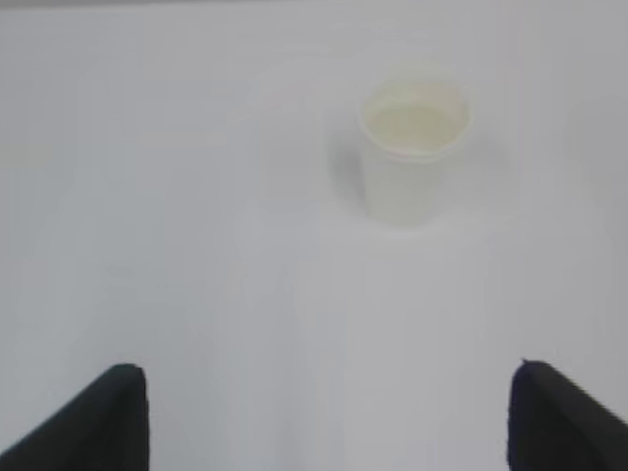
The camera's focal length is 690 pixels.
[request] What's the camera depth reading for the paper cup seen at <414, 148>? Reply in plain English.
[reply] The camera depth at the paper cup seen at <414, 148> is 18.1 in.
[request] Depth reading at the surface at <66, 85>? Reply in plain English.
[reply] The estimated depth of the surface at <66, 85> from the camera is 22.0 in.
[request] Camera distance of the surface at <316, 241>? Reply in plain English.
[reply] From where the picture was taken, the surface at <316, 241> is about 18.2 in away.
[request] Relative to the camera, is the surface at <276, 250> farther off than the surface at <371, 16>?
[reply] no
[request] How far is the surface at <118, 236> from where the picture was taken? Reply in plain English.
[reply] In camera coordinates, the surface at <118, 236> has a depth of 18.4 in.
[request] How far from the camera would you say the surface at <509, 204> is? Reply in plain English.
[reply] The camera is separated from the surface at <509, 204> by 18.8 in.
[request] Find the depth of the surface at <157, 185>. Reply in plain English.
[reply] Relative to the camera, the surface at <157, 185> sits at a depth of 19.5 in.
